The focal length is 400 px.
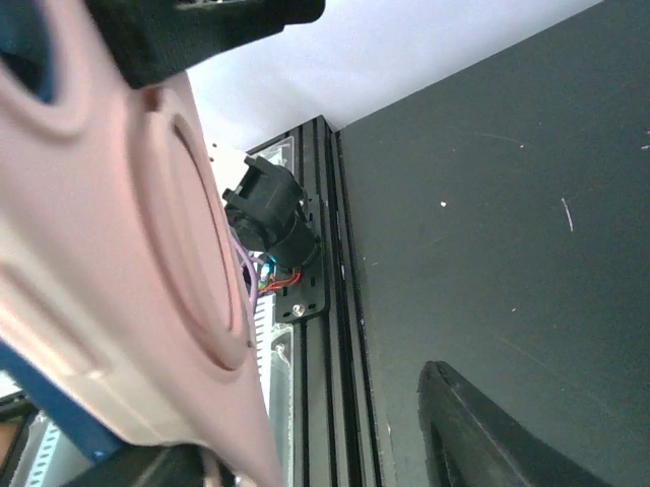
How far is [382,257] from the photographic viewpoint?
0.48m

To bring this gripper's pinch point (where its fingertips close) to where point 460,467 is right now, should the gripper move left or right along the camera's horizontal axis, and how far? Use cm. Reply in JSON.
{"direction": "right", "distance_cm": 2.5}

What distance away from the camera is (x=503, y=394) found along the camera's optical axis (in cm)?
33.1

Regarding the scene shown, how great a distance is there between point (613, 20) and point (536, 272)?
383 millimetres

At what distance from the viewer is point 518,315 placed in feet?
1.18

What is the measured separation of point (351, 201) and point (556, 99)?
0.924ft

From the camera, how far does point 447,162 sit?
0.51m

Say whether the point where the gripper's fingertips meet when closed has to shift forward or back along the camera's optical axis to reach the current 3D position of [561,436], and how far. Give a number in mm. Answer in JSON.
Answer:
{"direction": "forward", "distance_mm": 200}

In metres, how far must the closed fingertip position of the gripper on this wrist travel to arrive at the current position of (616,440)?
0.30

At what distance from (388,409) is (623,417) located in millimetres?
314

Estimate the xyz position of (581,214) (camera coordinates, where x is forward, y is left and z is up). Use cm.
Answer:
(38.4, -25.4, 2.9)

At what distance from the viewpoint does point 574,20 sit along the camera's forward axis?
543mm

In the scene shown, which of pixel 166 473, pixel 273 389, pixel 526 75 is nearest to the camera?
pixel 166 473

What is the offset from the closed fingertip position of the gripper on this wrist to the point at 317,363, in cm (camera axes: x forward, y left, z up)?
(34.1, 0.7, -9.7)

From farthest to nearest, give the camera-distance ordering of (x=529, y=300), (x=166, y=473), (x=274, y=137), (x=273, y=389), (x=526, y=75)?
(x=274, y=137)
(x=526, y=75)
(x=273, y=389)
(x=529, y=300)
(x=166, y=473)

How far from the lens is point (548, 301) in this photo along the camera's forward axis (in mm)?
354

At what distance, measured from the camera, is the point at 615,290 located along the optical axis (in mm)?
332

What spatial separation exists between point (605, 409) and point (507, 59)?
48.1 cm

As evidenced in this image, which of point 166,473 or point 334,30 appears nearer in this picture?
point 166,473

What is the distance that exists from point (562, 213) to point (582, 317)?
0.11 meters

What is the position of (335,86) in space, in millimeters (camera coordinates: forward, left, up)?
(695, -26, 277)

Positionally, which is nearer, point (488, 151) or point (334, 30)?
point (488, 151)

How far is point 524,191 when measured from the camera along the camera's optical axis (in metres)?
0.43

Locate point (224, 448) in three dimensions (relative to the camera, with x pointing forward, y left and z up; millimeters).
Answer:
(70, 17, -36)

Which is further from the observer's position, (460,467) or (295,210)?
(295,210)

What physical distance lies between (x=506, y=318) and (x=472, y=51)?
1.605 ft

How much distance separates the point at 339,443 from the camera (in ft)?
1.23
